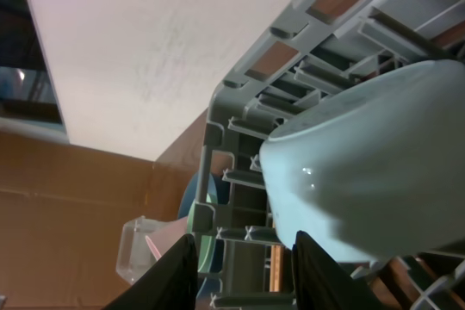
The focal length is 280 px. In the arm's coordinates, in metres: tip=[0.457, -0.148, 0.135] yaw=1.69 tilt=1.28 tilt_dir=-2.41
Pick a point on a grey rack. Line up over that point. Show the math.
Grey rack: pixel (338, 50)
Going straight down, the gripper lands at: (452, 270)
Error right in the image ≈ -0.026 m
Error up in the image ≈ 0.177 m
Image right, in the arm's axes = (cos(yaw), sin(yaw)) = (cos(1.69), sin(1.69)) = (-0.119, 0.993)
Image up, in the arm's axes = (-sin(yaw), cos(yaw)) = (-0.993, -0.119)
Move = error right × image right + error up × image up = -0.026 × (-0.119, 0.993) + 0.177 × (-0.993, -0.119) = (-0.173, -0.047) m
Target = tip + move = (0.457, -0.148) + (-0.173, -0.047) = (0.284, -0.195) m
Length of the move = √((-0.173)² + (-0.047)²) = 0.179 m
Lined up to begin with (within 0.02 m)? 0.179 ≥ 0.02, so no
